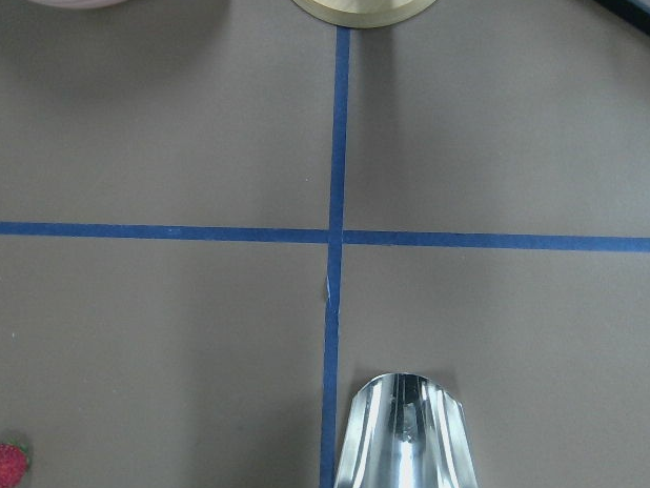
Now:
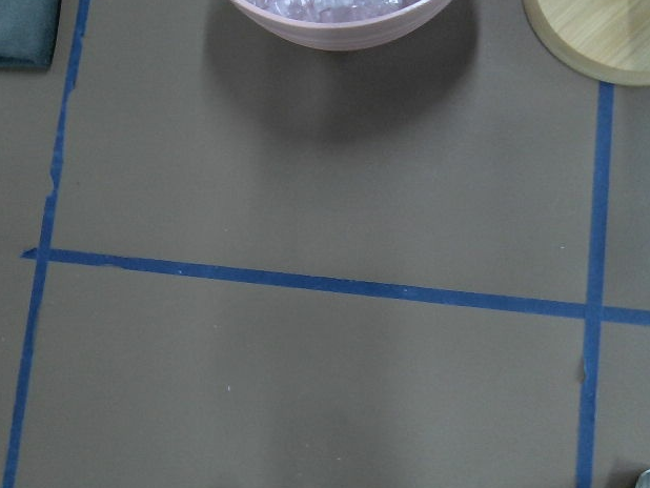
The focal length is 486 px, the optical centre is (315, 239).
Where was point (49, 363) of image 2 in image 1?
out of view
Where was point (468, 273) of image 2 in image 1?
[225, 210]
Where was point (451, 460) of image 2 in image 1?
[214, 382]
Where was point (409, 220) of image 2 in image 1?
[172, 165]
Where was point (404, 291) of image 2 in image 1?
[169, 231]
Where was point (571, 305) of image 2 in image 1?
[316, 232]
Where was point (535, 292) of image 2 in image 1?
[285, 223]
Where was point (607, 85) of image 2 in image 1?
[344, 29]
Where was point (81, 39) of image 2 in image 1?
out of view
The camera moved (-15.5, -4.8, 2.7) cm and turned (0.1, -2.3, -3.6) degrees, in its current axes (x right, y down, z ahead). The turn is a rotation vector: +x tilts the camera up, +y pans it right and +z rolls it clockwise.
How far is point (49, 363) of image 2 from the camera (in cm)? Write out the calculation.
In image 1: out of view, so can't triangulate
Estimated depth: about 36.8 cm
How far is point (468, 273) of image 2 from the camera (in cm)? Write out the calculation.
In image 1: (225, 210)
Lens distortion: small
With the camera's turn undone = (225, 210) rotated by (-0.1, 2.3, 3.6) degrees = (247, 206)
Shift in x = 247 - 468 = -221 px
Pixels from centre = 247 - 315 = -68 px
Depth = (focal length * move right - pixels from centre * move ahead) / shift = (486 * (-15.5) - (-68) * 2.7) / (-221) = (-7533 - (-183.6)) / (-221) = -7349.4 / (-221) = 33.3 cm
